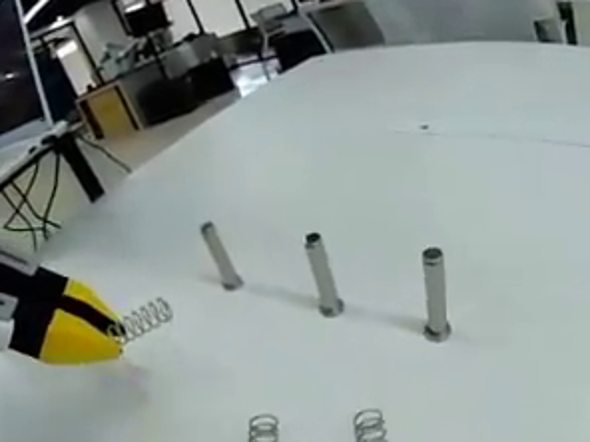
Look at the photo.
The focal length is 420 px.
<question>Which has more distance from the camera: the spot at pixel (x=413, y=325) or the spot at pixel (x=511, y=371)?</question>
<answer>the spot at pixel (x=413, y=325)</answer>
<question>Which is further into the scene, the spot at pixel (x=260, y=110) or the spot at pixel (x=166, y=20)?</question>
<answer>the spot at pixel (x=166, y=20)</answer>
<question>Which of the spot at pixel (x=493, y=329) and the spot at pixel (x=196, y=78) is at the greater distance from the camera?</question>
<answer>the spot at pixel (x=196, y=78)</answer>
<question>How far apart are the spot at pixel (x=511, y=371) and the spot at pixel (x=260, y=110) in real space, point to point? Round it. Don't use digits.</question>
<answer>seventy-one centimetres</answer>
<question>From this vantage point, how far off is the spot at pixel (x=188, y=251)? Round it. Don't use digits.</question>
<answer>forty-one centimetres</answer>
